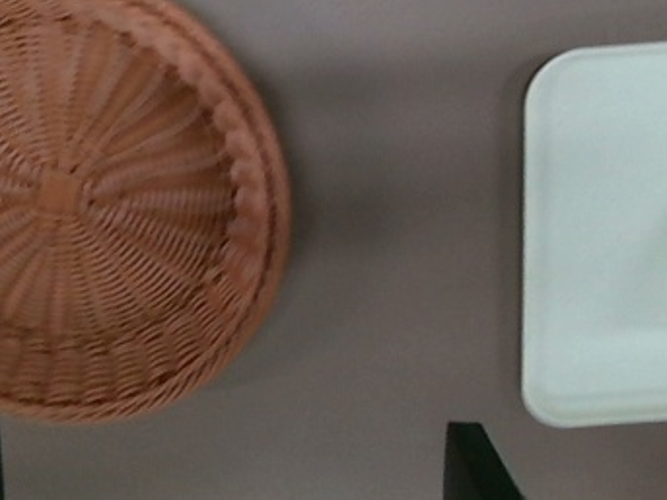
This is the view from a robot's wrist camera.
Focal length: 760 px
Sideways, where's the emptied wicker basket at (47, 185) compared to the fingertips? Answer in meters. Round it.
left: 0.14

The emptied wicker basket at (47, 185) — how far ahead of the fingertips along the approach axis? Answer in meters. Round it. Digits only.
0.33

